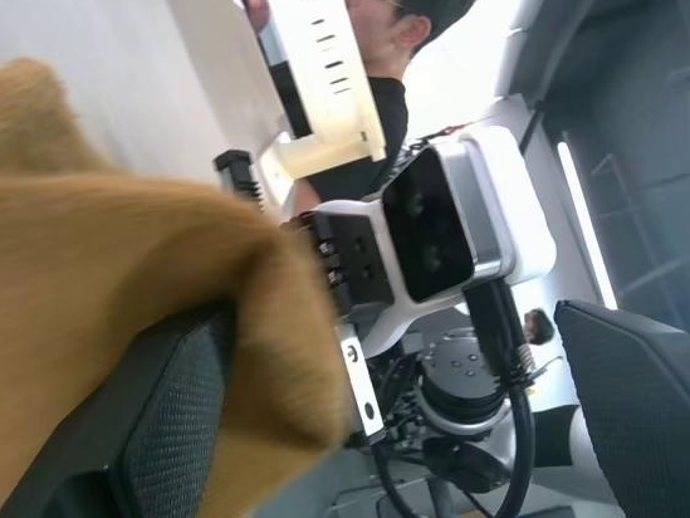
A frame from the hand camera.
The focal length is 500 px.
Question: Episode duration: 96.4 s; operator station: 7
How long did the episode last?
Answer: The episode lasted 96.4 s.

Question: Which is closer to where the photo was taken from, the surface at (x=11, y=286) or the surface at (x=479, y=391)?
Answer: The surface at (x=11, y=286) is closer to the camera.

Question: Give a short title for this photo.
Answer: Robot Gripper Handling Soft Cloth

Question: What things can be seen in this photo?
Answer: Brown fabric, black gripper fingers, robot arm parts with a camera and cables, a person in a black top, and a bright strip light are in view.

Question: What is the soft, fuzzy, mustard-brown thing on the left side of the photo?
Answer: A piece of fabric

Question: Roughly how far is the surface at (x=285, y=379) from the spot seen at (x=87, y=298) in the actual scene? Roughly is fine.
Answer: The distance is about 4 centimetres.

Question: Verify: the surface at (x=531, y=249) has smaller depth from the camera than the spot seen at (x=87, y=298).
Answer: no

